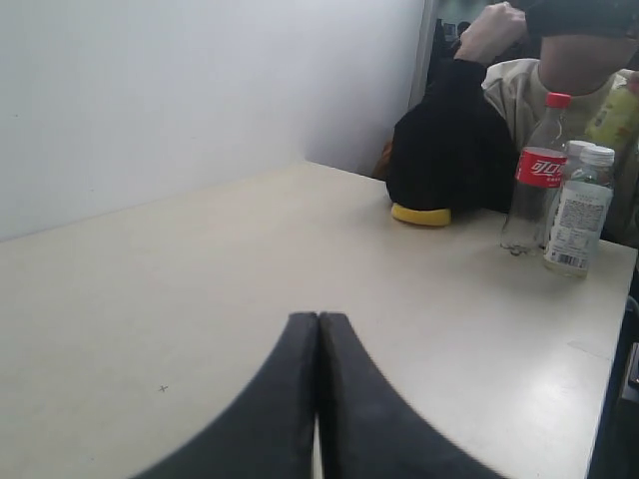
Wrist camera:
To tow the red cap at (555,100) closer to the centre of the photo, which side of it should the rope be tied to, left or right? Left.
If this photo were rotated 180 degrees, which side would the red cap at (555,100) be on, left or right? Left.
